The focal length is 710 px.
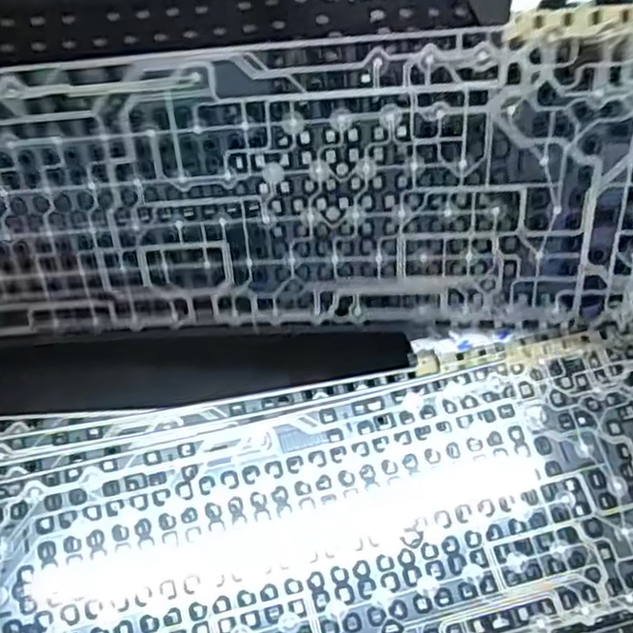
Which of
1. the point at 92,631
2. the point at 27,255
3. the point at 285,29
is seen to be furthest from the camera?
the point at 285,29

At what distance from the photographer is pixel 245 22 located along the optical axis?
1.645ft

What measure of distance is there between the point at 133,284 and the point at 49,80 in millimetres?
88

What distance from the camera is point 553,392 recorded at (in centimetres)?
31.3

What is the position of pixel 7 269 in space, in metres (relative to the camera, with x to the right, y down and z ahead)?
(-0.140, -0.019, 0.323)

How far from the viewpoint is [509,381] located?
1.030ft

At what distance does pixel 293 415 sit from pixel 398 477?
0.052m

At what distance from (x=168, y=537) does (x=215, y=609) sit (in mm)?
35

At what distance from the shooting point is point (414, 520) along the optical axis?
0.282 metres

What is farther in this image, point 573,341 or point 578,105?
point 573,341

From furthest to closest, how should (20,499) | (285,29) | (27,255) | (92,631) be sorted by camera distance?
(285,29)
(27,255)
(20,499)
(92,631)

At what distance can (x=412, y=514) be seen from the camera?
0.931ft

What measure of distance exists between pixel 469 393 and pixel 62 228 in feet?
0.629

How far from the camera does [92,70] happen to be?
0.285 meters

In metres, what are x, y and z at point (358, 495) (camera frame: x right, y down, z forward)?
(0.017, 0.075, 0.287)

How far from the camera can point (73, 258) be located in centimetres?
32.1

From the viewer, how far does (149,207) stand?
0.311 metres

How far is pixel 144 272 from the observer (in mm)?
323

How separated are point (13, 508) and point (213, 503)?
0.265ft

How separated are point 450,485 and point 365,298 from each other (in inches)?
3.60

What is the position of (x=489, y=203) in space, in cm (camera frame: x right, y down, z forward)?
(7.0, -4.4, 30.0)

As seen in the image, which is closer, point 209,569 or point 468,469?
point 209,569

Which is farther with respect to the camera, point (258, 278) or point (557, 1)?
point (258, 278)
